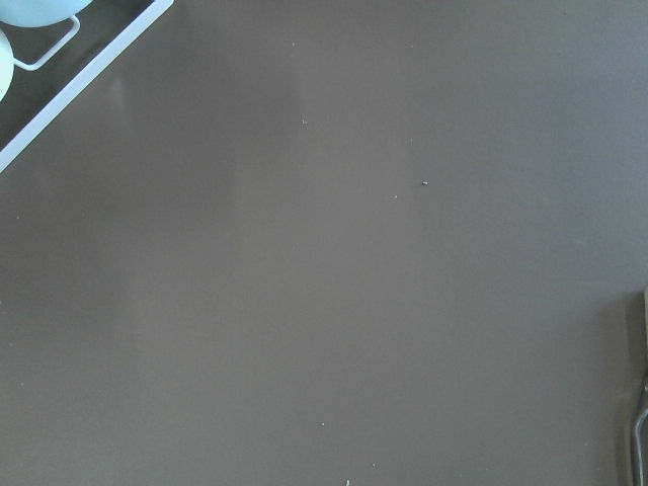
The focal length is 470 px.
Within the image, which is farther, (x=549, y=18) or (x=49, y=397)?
(x=549, y=18)

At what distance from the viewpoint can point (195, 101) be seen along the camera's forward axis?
30.7cm

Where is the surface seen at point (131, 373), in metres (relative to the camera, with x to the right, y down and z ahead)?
(-0.124, 0.081, 0.301)

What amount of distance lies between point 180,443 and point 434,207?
0.23 meters

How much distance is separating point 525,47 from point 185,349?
0.999ft

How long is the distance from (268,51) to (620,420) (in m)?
0.34

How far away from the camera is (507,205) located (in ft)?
1.04

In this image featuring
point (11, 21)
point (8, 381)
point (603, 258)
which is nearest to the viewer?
point (11, 21)

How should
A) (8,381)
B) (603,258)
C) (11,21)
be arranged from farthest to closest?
(603,258) > (8,381) > (11,21)

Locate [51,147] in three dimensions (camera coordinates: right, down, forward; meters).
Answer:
(-0.175, -0.063, 0.301)

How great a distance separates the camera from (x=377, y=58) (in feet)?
1.03

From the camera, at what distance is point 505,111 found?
319mm

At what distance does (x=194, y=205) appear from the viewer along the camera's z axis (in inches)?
12.03

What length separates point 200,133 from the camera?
1.007 ft

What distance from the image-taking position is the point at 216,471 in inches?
11.90

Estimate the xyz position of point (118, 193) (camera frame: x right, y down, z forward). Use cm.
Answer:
(-13.2, -3.3, 30.3)

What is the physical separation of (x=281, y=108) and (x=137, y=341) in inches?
6.99

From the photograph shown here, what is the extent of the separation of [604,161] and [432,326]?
16.4cm

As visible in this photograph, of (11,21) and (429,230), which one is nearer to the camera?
(11,21)

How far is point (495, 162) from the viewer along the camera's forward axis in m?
0.32

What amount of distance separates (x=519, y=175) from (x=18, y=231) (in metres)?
0.33

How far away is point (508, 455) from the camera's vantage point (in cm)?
31.3
